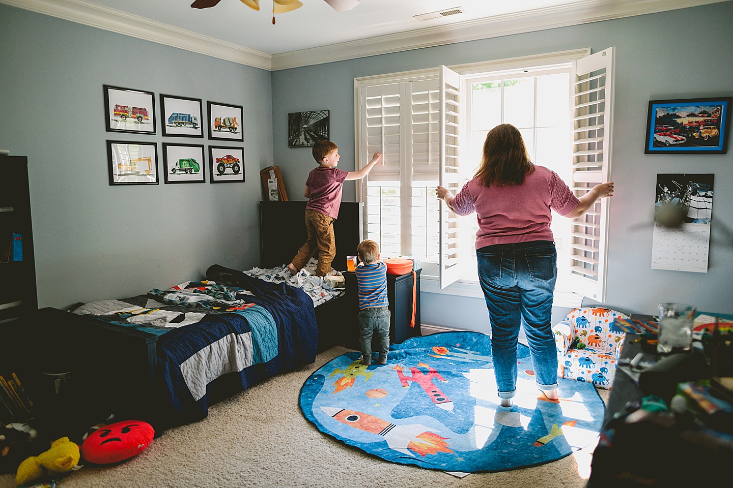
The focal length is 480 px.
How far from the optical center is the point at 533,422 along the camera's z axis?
2594 mm

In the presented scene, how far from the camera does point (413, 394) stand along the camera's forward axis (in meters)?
2.96

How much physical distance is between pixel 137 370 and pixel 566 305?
288 cm

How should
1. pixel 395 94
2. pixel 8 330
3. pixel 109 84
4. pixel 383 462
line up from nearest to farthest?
1. pixel 383 462
2. pixel 8 330
3. pixel 109 84
4. pixel 395 94

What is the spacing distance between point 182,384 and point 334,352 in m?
1.36

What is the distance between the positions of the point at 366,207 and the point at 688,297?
8.26ft

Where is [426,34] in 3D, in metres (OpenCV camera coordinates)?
(0.48, -1.68, 3.85)

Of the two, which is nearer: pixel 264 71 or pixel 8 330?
pixel 8 330

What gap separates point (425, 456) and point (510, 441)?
452 mm

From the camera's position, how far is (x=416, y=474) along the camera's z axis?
7.18 ft

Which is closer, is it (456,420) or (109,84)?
(456,420)

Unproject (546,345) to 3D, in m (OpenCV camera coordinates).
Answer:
(0.99, 0.56, 2.64)

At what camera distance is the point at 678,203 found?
3098 millimetres

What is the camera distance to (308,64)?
4.50m

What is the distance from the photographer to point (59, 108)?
10.4 ft

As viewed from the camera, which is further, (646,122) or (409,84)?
(409,84)

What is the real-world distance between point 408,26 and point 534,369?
8.85 ft

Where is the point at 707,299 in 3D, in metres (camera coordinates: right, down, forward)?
(2.20, 0.36, 3.09)

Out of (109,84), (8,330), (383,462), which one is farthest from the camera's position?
(109,84)

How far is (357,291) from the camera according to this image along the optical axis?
12.2 feet

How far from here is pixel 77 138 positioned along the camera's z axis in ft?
10.8

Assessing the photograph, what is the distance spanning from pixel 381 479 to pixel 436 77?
3.02 meters

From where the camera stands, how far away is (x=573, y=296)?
353 cm
